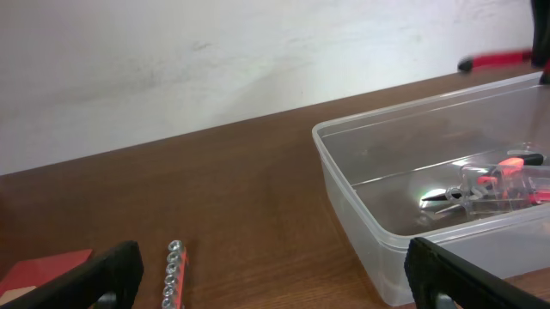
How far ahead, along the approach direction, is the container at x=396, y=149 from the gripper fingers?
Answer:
I'd say 25.1cm.
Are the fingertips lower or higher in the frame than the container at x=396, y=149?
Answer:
In the frame, the fingertips appear lower than the container at x=396, y=149.
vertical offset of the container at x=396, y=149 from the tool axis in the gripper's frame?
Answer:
Shift 7.8cm down.
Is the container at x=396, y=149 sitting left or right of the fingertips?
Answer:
Right.
